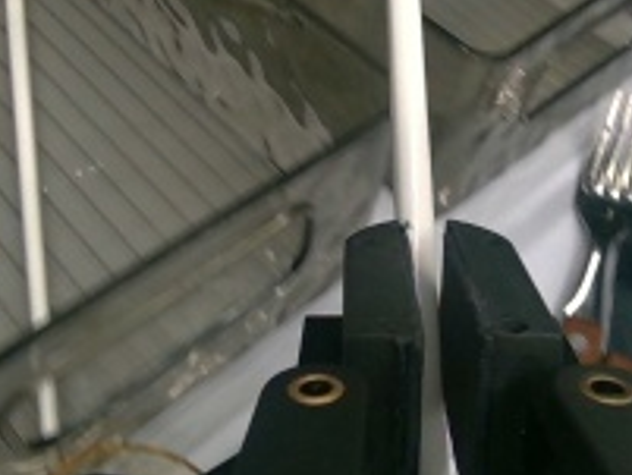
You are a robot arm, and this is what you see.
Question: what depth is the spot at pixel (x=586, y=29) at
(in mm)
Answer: Around 215 mm

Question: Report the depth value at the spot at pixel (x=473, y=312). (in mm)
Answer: Around 81 mm

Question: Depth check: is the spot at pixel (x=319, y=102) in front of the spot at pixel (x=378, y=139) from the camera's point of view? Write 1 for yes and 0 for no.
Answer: 0

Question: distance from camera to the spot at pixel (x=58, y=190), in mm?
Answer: Around 241 mm

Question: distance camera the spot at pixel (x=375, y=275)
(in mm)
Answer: Around 89 mm

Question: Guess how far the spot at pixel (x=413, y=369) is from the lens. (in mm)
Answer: Around 77 mm

